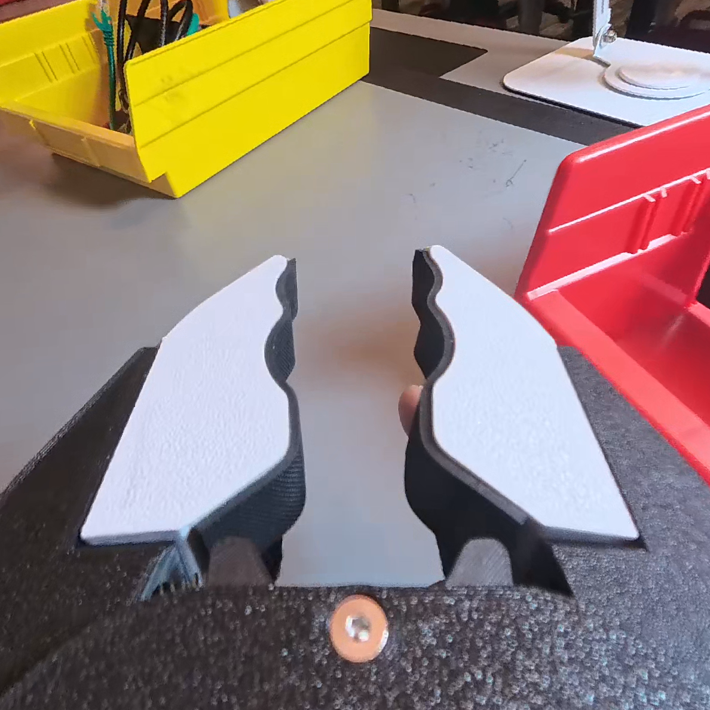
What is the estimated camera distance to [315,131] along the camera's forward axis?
405mm

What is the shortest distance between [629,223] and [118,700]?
196 mm

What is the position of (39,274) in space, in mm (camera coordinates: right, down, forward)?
(-207, -56, 313)

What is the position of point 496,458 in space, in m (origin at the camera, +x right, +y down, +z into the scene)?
(0.021, 0.015, 0.074)

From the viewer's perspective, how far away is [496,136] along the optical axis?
1.196 feet

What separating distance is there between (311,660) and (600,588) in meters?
0.034

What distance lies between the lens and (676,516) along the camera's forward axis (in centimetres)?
6.7

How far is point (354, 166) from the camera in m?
0.358

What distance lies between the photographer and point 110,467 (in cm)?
7.4

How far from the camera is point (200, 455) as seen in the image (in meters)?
0.075

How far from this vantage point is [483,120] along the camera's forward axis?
0.384 meters

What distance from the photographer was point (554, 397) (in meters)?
0.083

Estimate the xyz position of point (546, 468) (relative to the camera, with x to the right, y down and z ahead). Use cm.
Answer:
(2.8, 1.6, 7.3)

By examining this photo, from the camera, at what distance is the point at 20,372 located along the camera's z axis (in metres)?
0.260
